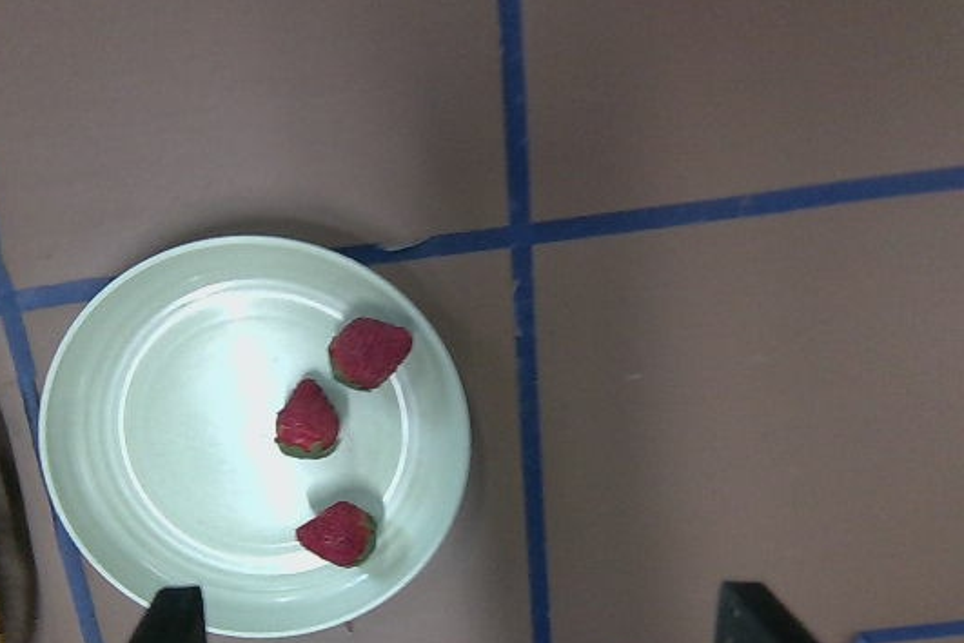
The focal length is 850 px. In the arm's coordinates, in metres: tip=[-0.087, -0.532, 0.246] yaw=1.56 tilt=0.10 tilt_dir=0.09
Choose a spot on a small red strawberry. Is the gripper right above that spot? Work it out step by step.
Small red strawberry: at (340, 534)
Going straight down, the gripper lands at: (429, 334)
Offset right in the picture ≈ -0.043 m
Offset up in the picture ≈ -0.095 m
Picture right, in the arm's axes = (cos(yaw), sin(yaw)) = (cos(1.56), sin(1.56)) = (0.011, 1.000)
Picture up, in the arm's axes = (-sin(yaw), cos(yaw)) = (-1.000, 0.011)
Move = offset right × picture right + offset up × picture up = -0.043 × (0.011, 1.000) + (-0.095) × (-1.000, 0.011) = (0.095, -0.044) m
New position = tip + move = (-0.087, -0.532) + (0.095, -0.044) = (0.008, -0.576) m
Length of the move = √(0.095² + (-0.044)²) = 0.105 m
Lined up (within 0.02 m)? 0.105 ≥ 0.02, so no
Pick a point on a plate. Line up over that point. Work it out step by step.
Plate: at (175, 489)
Going straight down, the gripper lands at: (429, 334)
Offset right in the picture ≈ -0.124 m
Offset up in the picture ≈ -0.079 m
Picture right, in the arm's axes = (cos(yaw), sin(yaw)) = (cos(1.56), sin(1.56)) = (0.011, 1.000)
Picture up, in the arm's axes = (-sin(yaw), cos(yaw)) = (-1.000, 0.011)
Move = offset right × picture right + offset up × picture up = -0.124 × (0.011, 1.000) + (-0.079) × (-1.000, 0.011) = (0.078, -0.125) m
New position = tip + move = (-0.087, -0.532) + (0.078, -0.125) = (-0.009, -0.657) m
Length of the move = √(0.078² + (-0.125)²) = 0.147 m
Lined up already (within 0.02 m)? 0.147 ≥ 0.02, so no
